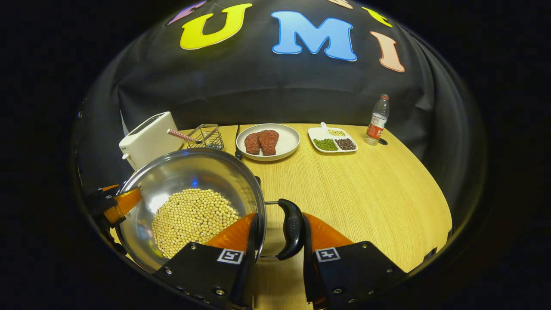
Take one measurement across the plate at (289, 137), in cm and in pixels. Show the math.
Physical size ≈ 20.9 cm
Edges: (236, 142), (299, 142)
Apparent size = 299 − 236 = 63 px
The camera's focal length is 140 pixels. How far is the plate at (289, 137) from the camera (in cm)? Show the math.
Distance = focal length × physical size ÷ apparent size = 140 × 20.9 ÷ 63 = 46.4 cm
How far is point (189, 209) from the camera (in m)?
0.189
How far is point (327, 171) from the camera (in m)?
0.358
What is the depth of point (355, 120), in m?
0.576
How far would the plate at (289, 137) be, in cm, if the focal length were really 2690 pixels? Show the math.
Distance = focal length × physical size ÷ apparent size = 2690 × 20.9 ÷ 63 = 892.4 cm
